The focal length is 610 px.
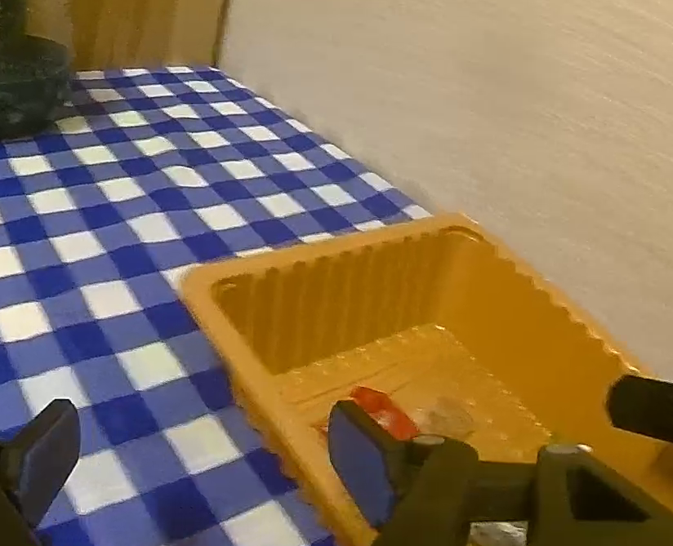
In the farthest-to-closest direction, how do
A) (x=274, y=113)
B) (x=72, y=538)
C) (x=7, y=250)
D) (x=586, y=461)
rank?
(x=274, y=113) → (x=7, y=250) → (x=72, y=538) → (x=586, y=461)

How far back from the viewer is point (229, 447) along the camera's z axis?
279 millimetres

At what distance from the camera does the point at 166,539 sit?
23.1cm

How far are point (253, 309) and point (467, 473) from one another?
0.690ft

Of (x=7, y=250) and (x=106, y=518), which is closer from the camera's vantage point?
(x=106, y=518)

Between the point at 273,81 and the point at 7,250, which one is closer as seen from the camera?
the point at 7,250

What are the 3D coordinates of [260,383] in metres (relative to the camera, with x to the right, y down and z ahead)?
(-0.028, 0.043, 0.232)

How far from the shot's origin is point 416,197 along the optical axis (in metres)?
0.533

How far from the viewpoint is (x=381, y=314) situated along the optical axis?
14.25 inches

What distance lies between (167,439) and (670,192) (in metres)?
0.350

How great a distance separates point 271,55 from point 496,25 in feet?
0.894

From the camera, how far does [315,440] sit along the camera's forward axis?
217 mm

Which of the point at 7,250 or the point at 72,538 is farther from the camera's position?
the point at 7,250

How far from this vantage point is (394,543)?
0.071 meters

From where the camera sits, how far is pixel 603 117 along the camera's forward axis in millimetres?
395

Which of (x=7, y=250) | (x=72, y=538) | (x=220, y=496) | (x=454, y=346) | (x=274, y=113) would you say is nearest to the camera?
(x=72, y=538)

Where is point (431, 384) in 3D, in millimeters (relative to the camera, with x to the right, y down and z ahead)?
(57, 65, 352)

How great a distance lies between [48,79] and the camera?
42.8cm

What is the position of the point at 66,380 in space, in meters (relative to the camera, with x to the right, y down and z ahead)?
(-0.133, 0.055, 0.280)

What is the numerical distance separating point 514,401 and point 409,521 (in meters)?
0.304

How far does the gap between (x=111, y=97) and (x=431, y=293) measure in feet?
1.205

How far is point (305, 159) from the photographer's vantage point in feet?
1.778

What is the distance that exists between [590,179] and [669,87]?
0.091 m
